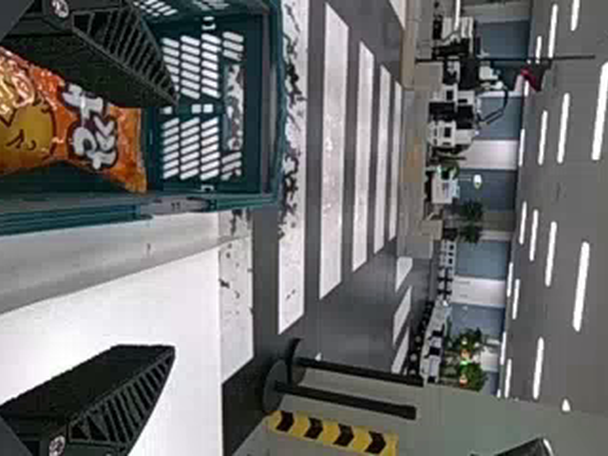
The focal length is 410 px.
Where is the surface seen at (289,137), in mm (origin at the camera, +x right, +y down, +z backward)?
(-84, -562, -2575)

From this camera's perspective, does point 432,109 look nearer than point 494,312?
Yes

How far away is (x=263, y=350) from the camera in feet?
8.104

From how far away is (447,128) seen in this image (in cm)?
864.3

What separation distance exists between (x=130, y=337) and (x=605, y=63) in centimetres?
675.6

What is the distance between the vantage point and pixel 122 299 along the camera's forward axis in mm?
462

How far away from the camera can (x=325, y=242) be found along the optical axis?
3.348m

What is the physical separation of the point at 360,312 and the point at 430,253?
242.2 cm

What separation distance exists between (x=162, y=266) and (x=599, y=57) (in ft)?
23.136

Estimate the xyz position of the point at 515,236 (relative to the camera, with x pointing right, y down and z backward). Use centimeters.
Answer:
(684.5, 27.7, -1284.3)

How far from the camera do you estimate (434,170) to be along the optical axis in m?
8.788

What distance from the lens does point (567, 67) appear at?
7508mm

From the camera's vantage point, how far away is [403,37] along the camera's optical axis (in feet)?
19.209

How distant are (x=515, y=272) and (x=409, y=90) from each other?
844.6cm

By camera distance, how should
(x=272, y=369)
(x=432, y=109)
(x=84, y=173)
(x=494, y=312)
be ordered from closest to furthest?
(x=84, y=173) → (x=272, y=369) → (x=432, y=109) → (x=494, y=312)

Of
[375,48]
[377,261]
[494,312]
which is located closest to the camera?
[375,48]

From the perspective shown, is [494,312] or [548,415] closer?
[548,415]

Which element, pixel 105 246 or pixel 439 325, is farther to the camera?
pixel 439 325

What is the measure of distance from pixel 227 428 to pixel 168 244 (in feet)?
6.313

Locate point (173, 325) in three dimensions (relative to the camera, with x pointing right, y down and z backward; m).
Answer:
(-0.167, 0.126, -0.543)

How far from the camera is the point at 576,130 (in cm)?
645.3

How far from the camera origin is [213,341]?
62.6 cm

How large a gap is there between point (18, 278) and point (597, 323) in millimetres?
5988
